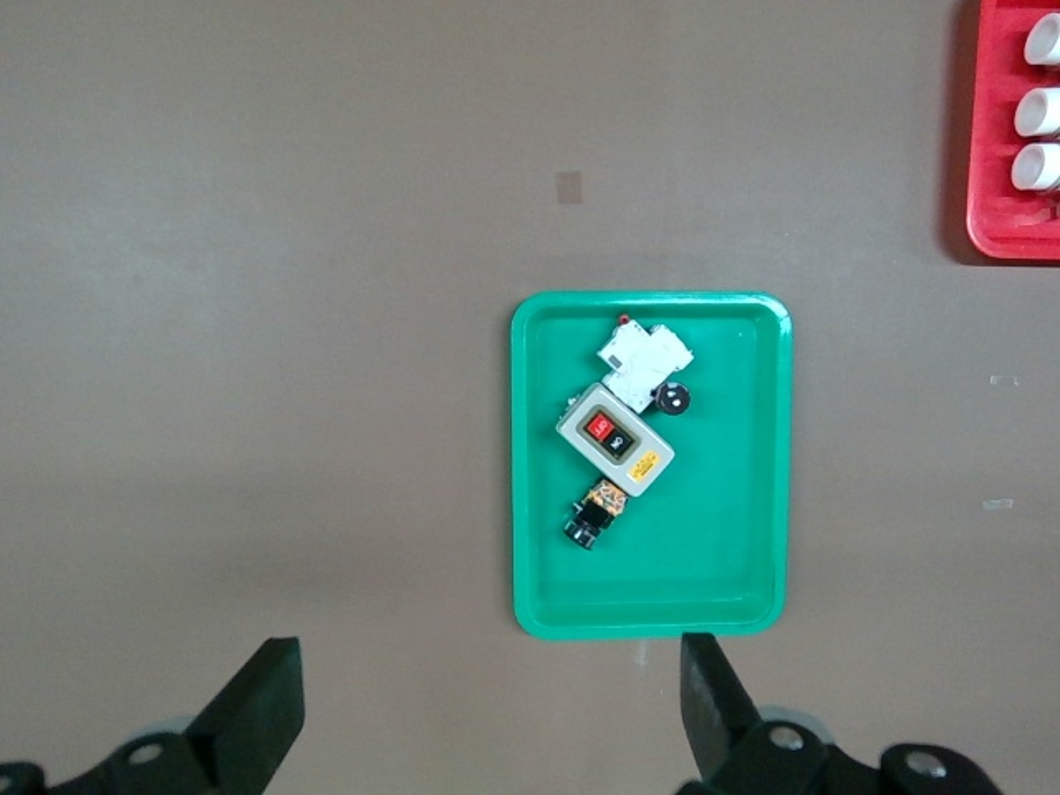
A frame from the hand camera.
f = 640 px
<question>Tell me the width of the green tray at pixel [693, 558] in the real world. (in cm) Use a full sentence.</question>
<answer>The real width of the green tray at pixel [693, 558] is roughly 26.1 cm.</answer>
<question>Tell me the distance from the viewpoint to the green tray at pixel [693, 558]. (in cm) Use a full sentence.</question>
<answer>In camera coordinates, the green tray at pixel [693, 558] has a depth of 63.5 cm.</answer>
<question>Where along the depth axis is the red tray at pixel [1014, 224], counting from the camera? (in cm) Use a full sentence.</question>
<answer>The red tray at pixel [1014, 224] has a depth from the camera of 62.0 cm.</answer>
